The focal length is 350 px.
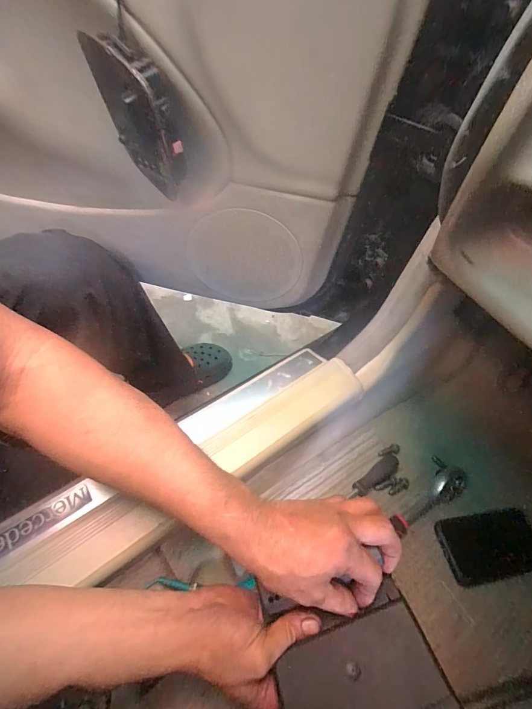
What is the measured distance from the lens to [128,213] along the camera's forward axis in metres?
0.413

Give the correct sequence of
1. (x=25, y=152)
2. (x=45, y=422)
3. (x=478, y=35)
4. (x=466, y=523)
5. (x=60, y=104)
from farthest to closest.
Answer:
(x=466, y=523) > (x=25, y=152) > (x=60, y=104) > (x=478, y=35) > (x=45, y=422)

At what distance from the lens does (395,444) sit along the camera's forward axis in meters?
0.565

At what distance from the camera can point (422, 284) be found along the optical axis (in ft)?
1.367

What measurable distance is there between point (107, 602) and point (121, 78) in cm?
44.0

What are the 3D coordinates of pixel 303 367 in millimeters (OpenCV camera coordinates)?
(57, 20, 522)

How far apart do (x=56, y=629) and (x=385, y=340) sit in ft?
1.495

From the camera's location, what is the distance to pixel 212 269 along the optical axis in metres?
0.467

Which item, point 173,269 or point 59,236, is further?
point 173,269

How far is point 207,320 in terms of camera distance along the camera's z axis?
97.1cm

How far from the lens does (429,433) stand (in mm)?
608

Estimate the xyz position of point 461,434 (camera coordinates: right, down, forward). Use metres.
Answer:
(0.340, 0.140, 0.602)

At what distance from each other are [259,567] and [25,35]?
52.2cm

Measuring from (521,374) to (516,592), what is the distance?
0.320 m

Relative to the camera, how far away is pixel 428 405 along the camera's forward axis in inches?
24.81

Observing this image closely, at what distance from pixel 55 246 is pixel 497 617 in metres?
0.699

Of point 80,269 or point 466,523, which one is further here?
point 466,523

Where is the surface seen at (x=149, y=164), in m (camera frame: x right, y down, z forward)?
(-0.123, -0.201, 0.364)

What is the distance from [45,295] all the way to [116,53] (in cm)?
23.5

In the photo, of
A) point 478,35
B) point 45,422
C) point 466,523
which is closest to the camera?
point 45,422

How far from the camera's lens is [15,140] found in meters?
0.427

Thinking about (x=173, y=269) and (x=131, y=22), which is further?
(x=173, y=269)

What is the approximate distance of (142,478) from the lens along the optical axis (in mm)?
276
